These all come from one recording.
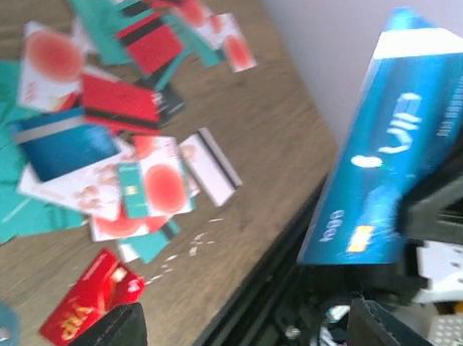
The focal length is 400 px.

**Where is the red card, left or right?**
Left

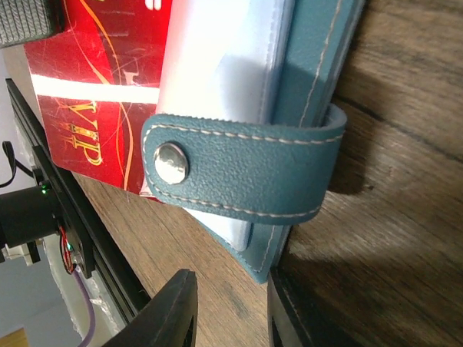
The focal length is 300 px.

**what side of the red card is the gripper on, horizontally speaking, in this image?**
Right

